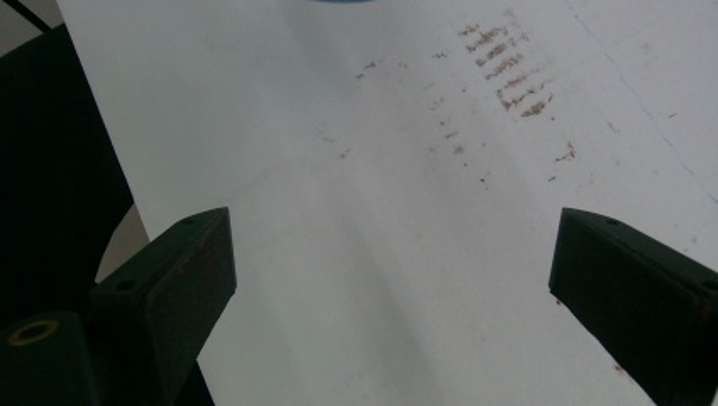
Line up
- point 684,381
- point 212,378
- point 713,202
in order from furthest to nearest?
1. point 713,202
2. point 212,378
3. point 684,381

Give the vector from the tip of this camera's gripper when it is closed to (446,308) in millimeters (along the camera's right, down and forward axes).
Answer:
(38, 50, 85)

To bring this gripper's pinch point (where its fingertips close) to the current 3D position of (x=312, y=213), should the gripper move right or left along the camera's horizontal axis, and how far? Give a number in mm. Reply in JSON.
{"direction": "left", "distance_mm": 35}

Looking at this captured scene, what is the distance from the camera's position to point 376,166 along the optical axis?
214 millimetres

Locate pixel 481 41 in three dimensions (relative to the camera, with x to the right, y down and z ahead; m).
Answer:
(0.078, -0.102, 0.232)

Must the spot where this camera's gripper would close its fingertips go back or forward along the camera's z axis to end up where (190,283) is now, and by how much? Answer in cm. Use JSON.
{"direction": "back", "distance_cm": 3.7}

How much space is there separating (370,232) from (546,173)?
10.8cm

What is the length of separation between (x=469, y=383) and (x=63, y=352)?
183mm

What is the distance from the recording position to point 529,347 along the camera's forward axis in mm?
193

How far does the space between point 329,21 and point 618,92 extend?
7.31 inches

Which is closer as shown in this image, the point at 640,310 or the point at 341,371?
the point at 640,310

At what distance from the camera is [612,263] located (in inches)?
2.98

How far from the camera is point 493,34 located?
233 mm

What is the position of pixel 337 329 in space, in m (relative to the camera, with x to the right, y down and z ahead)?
(-0.011, 0.067, 0.195)

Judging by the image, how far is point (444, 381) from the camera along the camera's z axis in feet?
0.622

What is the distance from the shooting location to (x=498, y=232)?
0.676 ft

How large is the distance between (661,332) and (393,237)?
0.144 meters

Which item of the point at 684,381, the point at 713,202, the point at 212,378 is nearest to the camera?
the point at 684,381

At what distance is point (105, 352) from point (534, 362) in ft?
0.643

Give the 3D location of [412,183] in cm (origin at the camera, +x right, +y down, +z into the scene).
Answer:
(3.1, -1.1, 21.2)

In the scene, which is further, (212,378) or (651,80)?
(651,80)

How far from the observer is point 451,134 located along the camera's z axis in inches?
8.60

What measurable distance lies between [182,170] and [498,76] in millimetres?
199

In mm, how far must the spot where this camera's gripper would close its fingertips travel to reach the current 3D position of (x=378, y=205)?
97

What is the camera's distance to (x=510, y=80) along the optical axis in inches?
8.90

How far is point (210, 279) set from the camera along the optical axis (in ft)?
0.276
